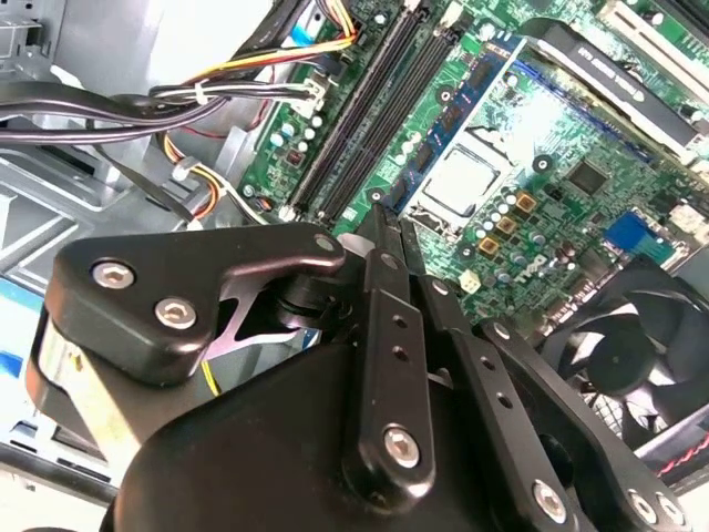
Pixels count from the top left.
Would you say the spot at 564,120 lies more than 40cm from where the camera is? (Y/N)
N.
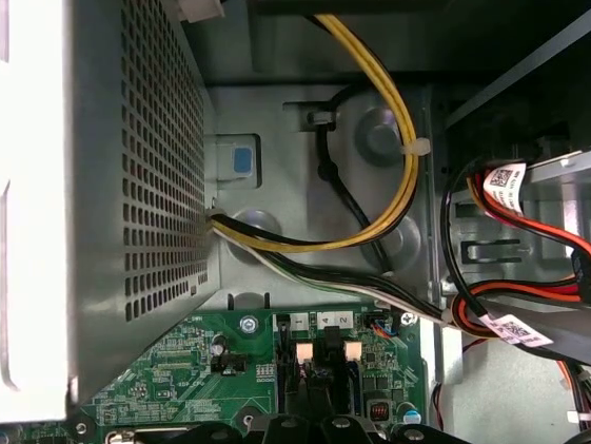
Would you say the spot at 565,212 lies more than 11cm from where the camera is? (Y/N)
Y.
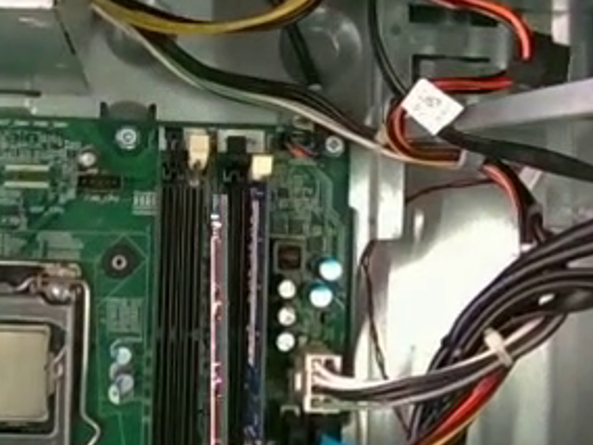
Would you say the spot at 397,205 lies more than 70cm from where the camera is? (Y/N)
N.
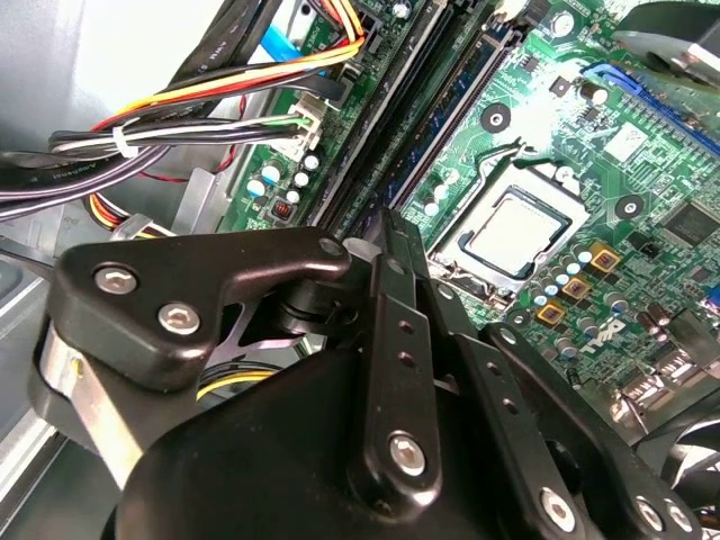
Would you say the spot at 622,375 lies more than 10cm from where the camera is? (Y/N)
Y.
